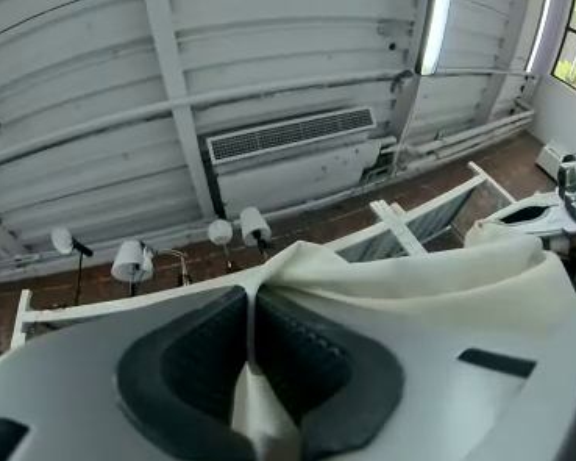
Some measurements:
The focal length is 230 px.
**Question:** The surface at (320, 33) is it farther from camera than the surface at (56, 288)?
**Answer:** no

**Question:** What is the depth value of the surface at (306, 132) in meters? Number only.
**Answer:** 1.49

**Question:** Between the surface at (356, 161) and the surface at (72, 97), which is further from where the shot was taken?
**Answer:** surface at (356, 161)

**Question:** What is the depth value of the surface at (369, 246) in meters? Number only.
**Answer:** 1.41

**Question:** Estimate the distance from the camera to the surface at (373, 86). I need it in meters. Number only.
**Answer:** 1.72

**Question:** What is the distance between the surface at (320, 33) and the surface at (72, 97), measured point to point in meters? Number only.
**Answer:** 1.63

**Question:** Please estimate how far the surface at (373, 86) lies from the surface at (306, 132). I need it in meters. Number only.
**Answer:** 0.84

